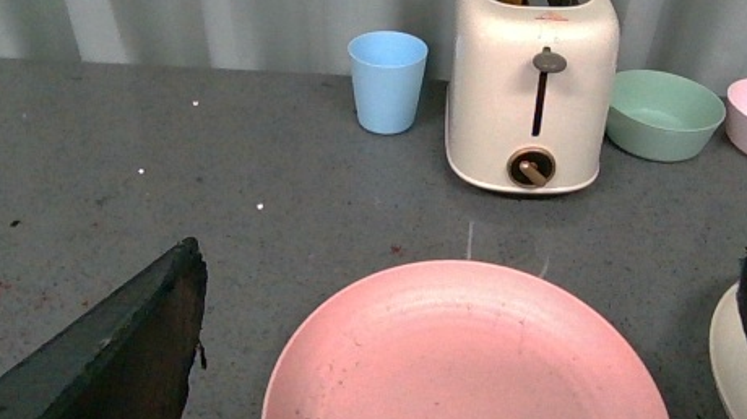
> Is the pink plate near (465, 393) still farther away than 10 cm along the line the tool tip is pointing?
Yes.
